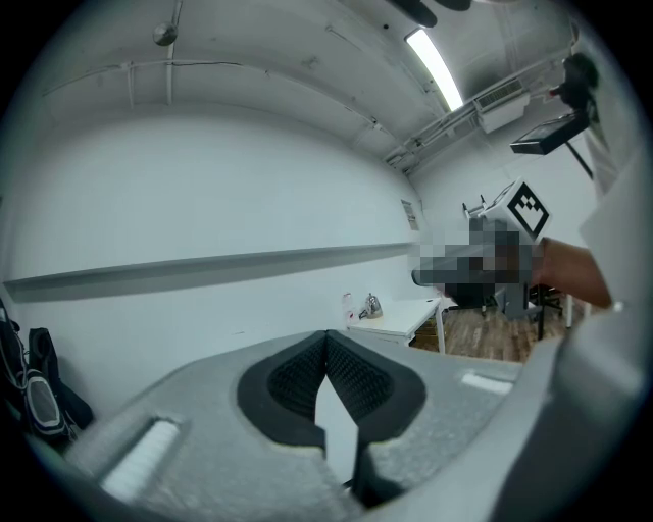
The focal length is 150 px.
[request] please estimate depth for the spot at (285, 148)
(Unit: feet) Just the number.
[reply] 4.3
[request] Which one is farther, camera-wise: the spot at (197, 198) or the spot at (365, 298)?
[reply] spot at (365, 298)
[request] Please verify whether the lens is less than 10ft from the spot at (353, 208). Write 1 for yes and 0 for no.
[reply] 1
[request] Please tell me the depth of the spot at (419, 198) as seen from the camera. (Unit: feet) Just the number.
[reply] 10.3
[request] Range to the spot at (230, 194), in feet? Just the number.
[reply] 3.0
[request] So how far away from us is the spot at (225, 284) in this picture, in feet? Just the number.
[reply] 3.0
